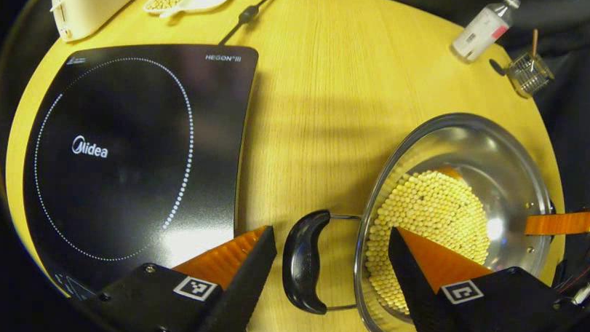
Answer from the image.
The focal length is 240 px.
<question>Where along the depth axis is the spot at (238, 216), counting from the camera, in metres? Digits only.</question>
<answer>0.190</answer>
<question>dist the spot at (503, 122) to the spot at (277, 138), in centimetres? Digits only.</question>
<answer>36.1</answer>
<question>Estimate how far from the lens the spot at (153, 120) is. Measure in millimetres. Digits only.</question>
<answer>154</answer>
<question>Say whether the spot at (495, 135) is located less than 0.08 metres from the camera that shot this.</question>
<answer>no</answer>
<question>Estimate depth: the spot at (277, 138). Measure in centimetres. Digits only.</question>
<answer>21.6</answer>
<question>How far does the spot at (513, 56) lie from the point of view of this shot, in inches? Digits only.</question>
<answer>13.3</answer>
